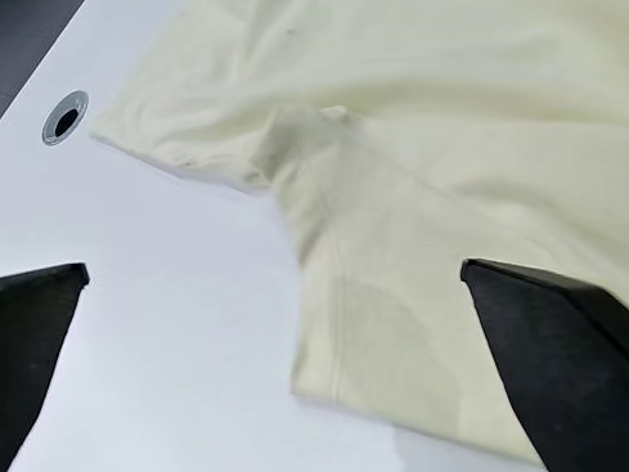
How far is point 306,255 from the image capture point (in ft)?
0.657

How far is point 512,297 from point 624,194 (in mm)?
105

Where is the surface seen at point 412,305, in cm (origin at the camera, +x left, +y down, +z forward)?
(-4.3, 3.1, 17.0)

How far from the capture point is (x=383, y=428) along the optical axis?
148mm

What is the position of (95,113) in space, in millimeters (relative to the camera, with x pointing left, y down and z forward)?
(207, -115, 374)

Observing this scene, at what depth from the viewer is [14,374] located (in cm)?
7.2

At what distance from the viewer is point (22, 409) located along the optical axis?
0.073 meters

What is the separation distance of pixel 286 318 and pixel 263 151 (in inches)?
4.29

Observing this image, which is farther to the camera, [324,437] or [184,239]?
[184,239]

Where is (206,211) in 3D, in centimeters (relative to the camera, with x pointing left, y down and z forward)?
(6.9, -1.5, 24.9)

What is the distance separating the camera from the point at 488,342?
0.090m

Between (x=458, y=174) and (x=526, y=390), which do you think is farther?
(x=458, y=174)

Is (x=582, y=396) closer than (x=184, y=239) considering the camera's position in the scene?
Yes

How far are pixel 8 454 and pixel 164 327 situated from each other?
0.514ft

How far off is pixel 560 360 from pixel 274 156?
0.197 metres

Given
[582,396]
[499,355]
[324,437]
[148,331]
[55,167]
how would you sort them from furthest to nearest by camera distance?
[55,167] → [148,331] → [324,437] → [499,355] → [582,396]

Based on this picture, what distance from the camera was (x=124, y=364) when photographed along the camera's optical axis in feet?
0.728

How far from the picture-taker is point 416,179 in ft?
0.635

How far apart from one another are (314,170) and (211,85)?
14.0 cm

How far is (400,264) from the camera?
0.594 feet

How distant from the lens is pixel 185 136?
29.3cm

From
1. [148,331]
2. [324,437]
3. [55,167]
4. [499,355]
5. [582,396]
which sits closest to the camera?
[582,396]

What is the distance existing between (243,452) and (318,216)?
11.9 cm
